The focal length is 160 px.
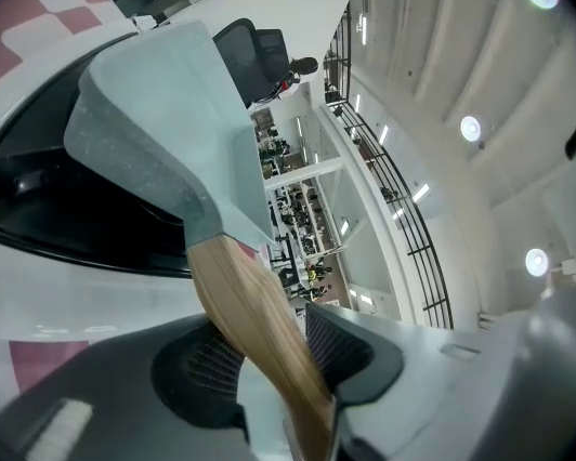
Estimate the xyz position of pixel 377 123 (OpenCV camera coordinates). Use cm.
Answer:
(397.1, -466.4, 594.5)

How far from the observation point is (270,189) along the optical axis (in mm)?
4212

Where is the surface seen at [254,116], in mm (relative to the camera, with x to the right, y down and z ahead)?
(-1205, -4319, 5320)

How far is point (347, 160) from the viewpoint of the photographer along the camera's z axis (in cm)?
388.8

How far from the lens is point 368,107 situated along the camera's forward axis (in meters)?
5.919

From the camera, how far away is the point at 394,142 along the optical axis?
5455mm

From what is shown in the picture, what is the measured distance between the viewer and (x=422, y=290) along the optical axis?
3.003 meters

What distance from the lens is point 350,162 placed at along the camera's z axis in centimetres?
385.3

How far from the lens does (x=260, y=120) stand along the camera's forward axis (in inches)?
216.61

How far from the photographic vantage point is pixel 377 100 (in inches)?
180.33

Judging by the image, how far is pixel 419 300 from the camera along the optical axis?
268.7 cm
